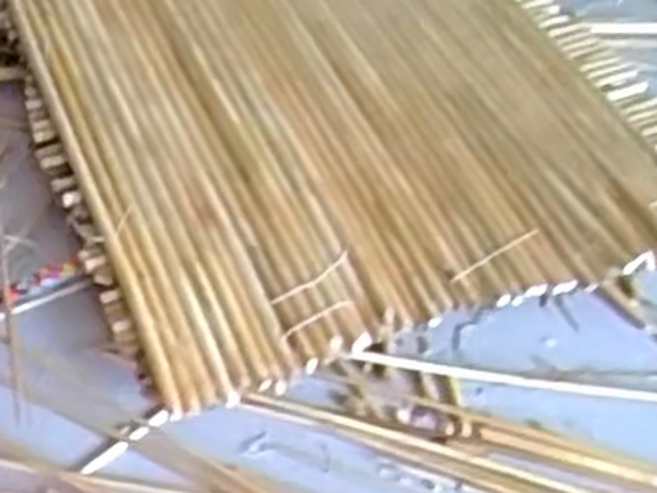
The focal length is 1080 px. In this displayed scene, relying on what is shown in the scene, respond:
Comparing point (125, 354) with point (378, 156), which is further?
point (378, 156)

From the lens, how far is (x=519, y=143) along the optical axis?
79.4cm

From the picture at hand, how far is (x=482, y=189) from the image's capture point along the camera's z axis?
76.1 cm

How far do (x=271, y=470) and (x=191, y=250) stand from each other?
0.485ft

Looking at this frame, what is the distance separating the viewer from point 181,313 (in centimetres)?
66.8

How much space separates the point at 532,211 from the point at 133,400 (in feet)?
0.983

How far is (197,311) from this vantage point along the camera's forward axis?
670 mm

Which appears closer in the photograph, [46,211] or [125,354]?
[125,354]

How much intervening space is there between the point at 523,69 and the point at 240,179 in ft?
0.840

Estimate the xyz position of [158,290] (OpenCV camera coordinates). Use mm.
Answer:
(-107, 28, 677)

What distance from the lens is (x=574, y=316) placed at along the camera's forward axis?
29.37 inches

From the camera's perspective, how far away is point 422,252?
71.3cm

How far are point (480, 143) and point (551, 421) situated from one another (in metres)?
0.209

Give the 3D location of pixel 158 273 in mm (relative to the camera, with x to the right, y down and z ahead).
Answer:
(-108, 17, 684)

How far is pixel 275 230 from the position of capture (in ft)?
2.320

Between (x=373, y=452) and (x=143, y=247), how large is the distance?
19.4 cm

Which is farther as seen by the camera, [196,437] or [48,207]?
[48,207]

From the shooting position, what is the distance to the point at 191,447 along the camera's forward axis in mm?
665

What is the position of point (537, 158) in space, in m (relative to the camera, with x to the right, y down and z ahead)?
(0.148, -0.063, 0.784)

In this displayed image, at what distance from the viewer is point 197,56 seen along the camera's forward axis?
79.3 centimetres

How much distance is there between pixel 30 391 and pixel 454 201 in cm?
31.0
